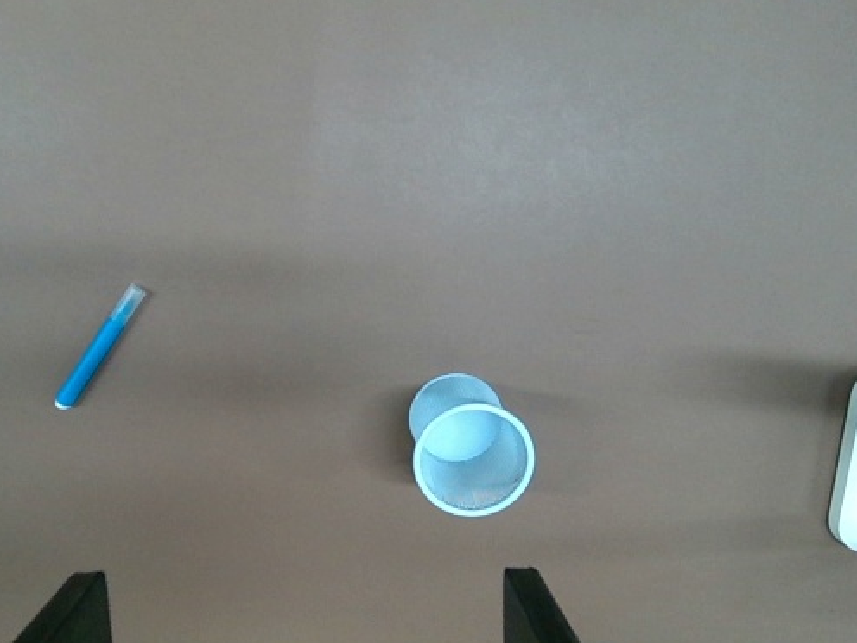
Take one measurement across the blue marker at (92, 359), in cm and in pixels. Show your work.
Actual size: about 13.2 cm
Endpoints: (60, 409), (139, 288)
Size in pixels = sqrt((139 - 60)^2 + (409 - 288)^2) = 145 px
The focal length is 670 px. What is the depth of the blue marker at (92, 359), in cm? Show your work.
Depth = focal length * actual size / size in pixels = 670 * 13.2 / 145 = 61.0 cm
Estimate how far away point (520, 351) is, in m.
0.58
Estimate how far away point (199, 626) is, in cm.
64.8
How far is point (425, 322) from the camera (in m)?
0.57
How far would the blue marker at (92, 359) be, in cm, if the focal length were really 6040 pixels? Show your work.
Depth = focal length * actual size / size in pixels = 6040 * 13.2 / 145 = 549.8 cm
